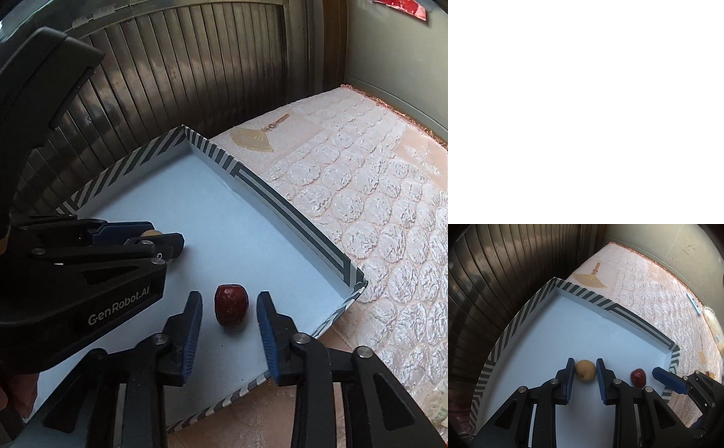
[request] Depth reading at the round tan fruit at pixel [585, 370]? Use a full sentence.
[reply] The z-distance from the camera to the round tan fruit at pixel [585, 370] is 4.4 inches.
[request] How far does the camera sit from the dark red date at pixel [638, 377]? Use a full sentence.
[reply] The photo places the dark red date at pixel [638, 377] at a depth of 4.4 inches.
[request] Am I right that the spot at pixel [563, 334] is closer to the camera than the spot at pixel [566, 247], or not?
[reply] Yes
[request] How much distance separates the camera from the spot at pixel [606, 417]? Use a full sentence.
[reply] The spot at pixel [606, 417] appears at a camera distance of 4.2 inches.
